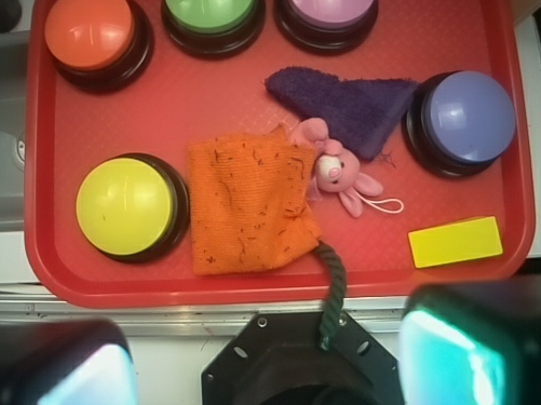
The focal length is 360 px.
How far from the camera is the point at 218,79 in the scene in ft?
0.965

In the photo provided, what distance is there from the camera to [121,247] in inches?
9.93

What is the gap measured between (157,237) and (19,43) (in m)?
0.216

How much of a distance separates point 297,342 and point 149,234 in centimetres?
13.3

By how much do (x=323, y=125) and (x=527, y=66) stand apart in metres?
0.218

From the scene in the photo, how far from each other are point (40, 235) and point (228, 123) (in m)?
0.173

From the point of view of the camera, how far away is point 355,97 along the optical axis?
277 millimetres

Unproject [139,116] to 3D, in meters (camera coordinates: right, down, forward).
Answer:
(-0.107, -0.071, 0.290)

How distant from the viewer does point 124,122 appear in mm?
290

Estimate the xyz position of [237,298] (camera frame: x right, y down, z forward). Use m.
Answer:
(-0.026, 0.073, 0.269)

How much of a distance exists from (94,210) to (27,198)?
6.9 centimetres

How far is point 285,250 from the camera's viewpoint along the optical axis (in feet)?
0.859

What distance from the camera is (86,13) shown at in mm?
264

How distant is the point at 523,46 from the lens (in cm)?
31.2

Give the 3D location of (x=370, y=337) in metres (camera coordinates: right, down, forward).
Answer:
(0.075, 0.100, 0.259)

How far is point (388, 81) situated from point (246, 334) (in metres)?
0.221

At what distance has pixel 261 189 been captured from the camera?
0.808ft

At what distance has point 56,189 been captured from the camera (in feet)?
0.931
